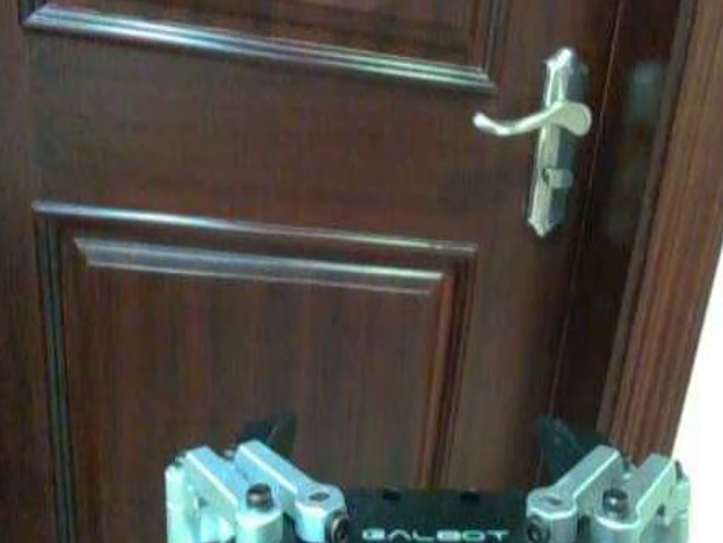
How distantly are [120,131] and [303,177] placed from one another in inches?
6.86

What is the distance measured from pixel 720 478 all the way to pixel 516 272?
277mm

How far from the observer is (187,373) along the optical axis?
0.582 meters

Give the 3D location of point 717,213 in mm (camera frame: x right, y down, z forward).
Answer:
(314, -38, 448)

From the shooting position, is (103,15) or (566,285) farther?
(566,285)

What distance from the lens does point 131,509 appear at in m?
0.620

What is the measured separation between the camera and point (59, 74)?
49.6cm

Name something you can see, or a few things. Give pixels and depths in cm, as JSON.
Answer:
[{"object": "door", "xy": [270, 180], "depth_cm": 53.5}]

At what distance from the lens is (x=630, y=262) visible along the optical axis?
0.488 meters

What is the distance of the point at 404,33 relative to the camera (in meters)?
0.511

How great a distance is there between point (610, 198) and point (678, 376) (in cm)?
14.2

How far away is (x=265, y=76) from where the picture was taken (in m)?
0.511

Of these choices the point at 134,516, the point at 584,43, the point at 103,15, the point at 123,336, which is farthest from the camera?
the point at 134,516

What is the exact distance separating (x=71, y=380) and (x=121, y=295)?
0.302ft

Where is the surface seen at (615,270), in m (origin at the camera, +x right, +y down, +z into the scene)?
(0.249, -0.001, 0.505)

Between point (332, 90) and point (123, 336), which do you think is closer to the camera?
point (332, 90)

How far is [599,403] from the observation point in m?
0.526

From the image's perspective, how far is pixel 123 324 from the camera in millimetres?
562
